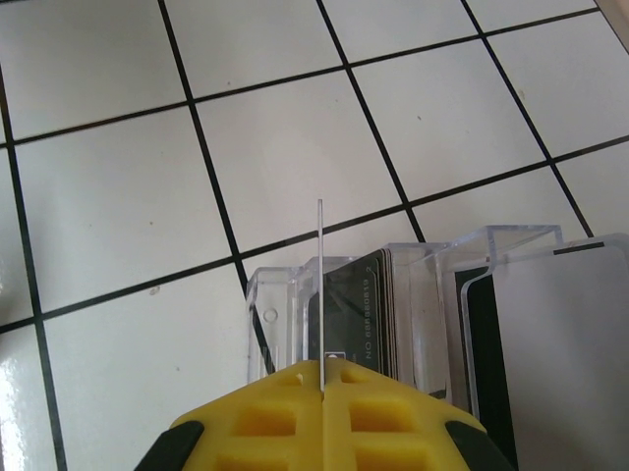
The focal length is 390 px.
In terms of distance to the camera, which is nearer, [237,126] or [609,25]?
[237,126]

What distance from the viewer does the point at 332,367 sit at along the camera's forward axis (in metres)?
0.085

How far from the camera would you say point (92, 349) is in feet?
0.611

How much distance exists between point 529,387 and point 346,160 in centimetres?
15.2

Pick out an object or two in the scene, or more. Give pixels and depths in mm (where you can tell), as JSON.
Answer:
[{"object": "thin card", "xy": [320, 285]}, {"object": "tray", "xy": [263, 304], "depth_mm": 199}]

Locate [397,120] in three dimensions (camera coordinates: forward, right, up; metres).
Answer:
(0.238, 0.051, 0.074)

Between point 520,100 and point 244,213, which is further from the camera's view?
point 520,100

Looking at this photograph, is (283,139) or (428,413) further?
(283,139)

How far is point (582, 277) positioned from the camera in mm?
107

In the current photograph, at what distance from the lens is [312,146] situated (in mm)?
228

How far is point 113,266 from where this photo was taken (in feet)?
0.651

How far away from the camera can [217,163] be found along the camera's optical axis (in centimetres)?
22.0

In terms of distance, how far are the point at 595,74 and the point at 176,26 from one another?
0.281 m

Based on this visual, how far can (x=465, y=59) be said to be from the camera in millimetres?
256

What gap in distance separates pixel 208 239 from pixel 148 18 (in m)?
0.153

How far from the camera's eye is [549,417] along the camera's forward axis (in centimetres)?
10.7

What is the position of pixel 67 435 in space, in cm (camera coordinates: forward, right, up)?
(17.5, -11.3, -8.9)

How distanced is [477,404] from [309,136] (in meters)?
0.165
